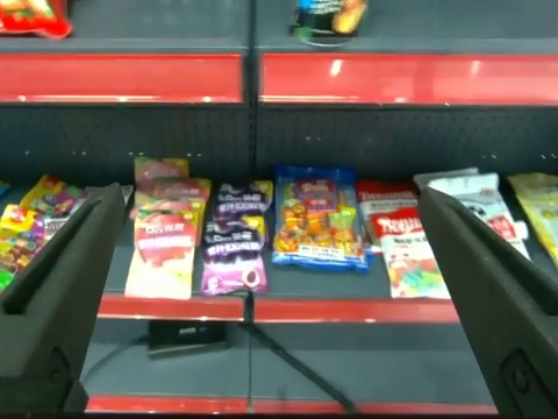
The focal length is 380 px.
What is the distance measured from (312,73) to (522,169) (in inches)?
27.53

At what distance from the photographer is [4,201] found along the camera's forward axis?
2.407ft

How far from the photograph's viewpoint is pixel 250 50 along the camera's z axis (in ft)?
1.081

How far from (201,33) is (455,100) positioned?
0.232 meters

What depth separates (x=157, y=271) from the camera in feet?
2.028

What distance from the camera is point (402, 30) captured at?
35.7cm

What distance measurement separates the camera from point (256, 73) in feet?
1.087

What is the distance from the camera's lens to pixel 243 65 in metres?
0.327

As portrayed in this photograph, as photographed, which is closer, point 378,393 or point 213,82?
point 213,82

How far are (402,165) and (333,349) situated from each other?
48.1 centimetres

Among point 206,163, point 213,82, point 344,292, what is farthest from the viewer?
point 206,163

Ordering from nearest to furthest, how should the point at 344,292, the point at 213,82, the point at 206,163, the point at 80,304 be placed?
the point at 80,304, the point at 213,82, the point at 344,292, the point at 206,163

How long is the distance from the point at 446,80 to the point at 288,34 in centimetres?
14.1

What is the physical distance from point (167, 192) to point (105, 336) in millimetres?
460

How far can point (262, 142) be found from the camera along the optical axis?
2.434 ft

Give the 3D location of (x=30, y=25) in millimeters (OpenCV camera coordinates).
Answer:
(-224, -167, 326)

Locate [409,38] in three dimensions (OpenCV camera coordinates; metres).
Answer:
(0.111, -0.147, 0.343)

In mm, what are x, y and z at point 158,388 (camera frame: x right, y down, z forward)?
(-286, 423, 868)

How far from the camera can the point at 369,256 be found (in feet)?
2.222

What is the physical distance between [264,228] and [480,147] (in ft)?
1.512

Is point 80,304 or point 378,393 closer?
point 80,304

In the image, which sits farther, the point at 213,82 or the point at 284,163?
the point at 284,163

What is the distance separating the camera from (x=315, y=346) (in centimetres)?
96.6
